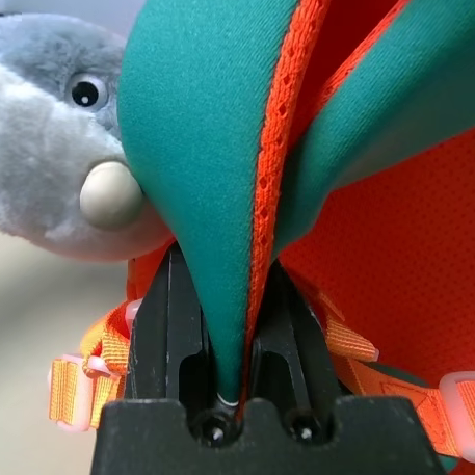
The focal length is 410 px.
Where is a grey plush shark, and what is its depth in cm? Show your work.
Pixel: (25, 85)
Edges: (15, 16), (71, 256)
Size in the image = √((71 − 15)² + (256 − 16)²) = 246 px
Actual size ≈ 5.9 cm
Depth = focal length × actual size / size in the image = 410 × 5.9 / 246 = 9.8 cm
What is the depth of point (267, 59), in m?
0.062
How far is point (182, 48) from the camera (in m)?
0.069
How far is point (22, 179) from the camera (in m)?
0.098
